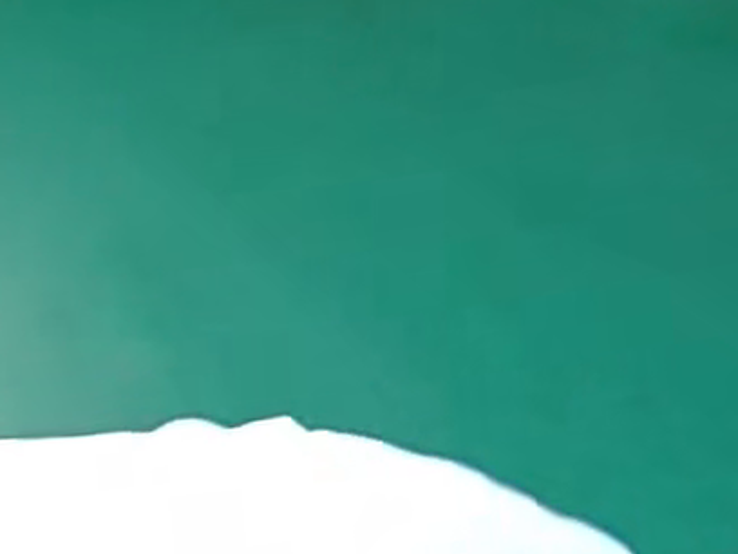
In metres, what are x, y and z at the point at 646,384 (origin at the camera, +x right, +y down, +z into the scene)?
(0.083, 0.032, 0.415)

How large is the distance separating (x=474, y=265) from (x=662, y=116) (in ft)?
0.310

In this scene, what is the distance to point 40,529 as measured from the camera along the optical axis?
0.879 feet

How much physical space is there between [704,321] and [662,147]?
7.0 cm

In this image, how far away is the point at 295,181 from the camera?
0.447 metres

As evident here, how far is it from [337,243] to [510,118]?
3.07 inches

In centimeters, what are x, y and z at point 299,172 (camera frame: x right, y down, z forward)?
(-2.3, -3.4, 44.8)

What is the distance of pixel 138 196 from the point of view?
44.7cm

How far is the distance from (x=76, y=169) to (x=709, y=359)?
0.210m

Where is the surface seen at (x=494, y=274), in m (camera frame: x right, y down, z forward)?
(0.039, -0.001, 0.435)

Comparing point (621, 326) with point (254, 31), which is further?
point (254, 31)

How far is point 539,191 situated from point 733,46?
0.341 ft

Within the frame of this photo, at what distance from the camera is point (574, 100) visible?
47.6 centimetres

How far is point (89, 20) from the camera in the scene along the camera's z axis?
48.2 cm

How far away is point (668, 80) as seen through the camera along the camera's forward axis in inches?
19.22

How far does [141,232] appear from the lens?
1.431 feet

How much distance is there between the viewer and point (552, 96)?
18.76 inches

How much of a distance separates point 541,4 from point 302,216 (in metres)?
0.128

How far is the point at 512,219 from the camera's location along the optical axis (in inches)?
17.59

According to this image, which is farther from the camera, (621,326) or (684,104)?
(684,104)
